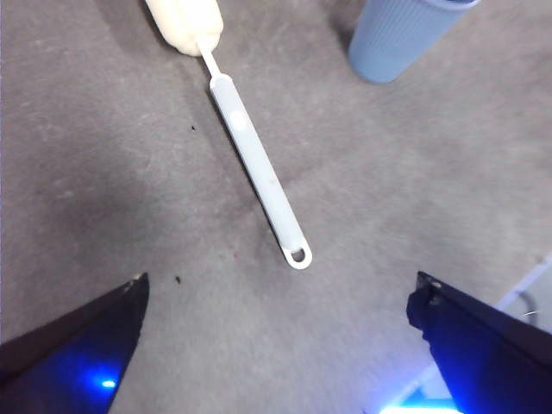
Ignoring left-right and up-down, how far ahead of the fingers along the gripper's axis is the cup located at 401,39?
23.5 centimeters.

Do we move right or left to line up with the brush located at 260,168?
Left.

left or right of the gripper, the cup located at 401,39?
Right.

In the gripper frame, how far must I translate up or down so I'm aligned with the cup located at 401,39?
8.8 centimeters up.

